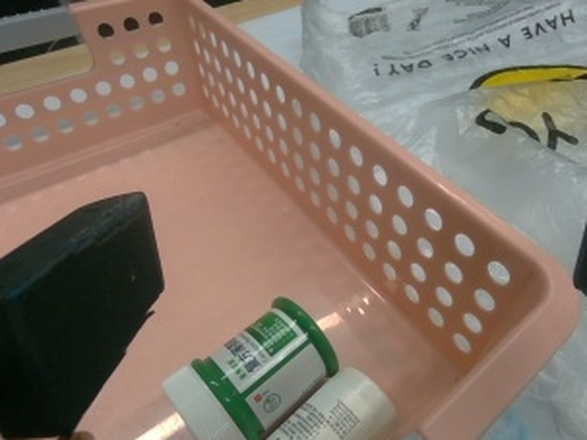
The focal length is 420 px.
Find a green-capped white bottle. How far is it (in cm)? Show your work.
Position in the image: (252, 378)
Edges: (192, 429), (319, 328)
Span in the image = sqrt((319 - 192)**2 + (429 - 328)**2) = 162 px
Physical span ~ 5.4 cm
Distance = focal length * physical span / span in the image = 420 * 5.4 / 162 = 14.0 cm
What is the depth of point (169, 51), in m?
0.273
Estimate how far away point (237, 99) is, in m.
0.250
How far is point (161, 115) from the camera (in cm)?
29.2
